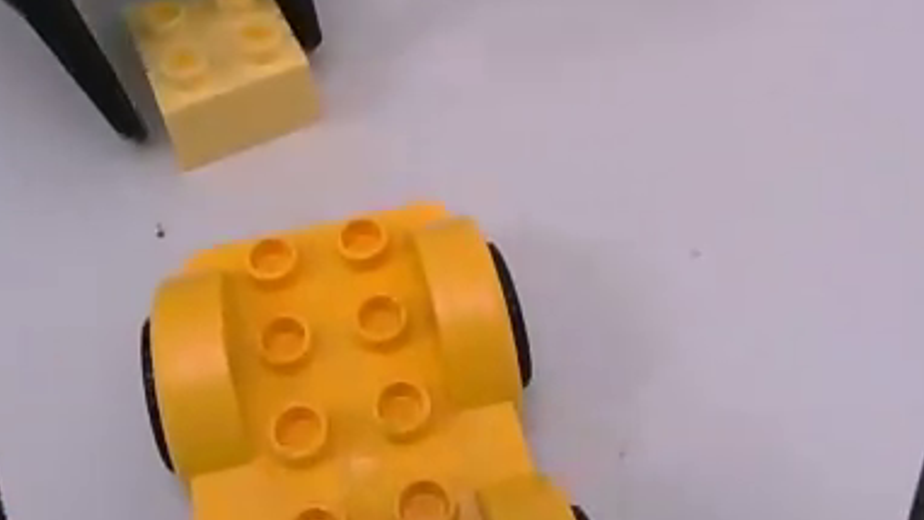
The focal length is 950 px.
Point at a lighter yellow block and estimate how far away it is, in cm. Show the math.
Pixel: (228, 66)
Edge pixels: (152, 91), (295, 38)
Apparent span = √((295 - 152)² + (91 - 38)²) = 153 px
Real span ≈ 3.2 cm
Distance from the camera = focal length · real span / apparent span = 950 · 3.2 / 153 = 19.9 cm
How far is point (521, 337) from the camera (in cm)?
15.9
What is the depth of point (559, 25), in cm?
23.2
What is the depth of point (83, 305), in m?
0.186
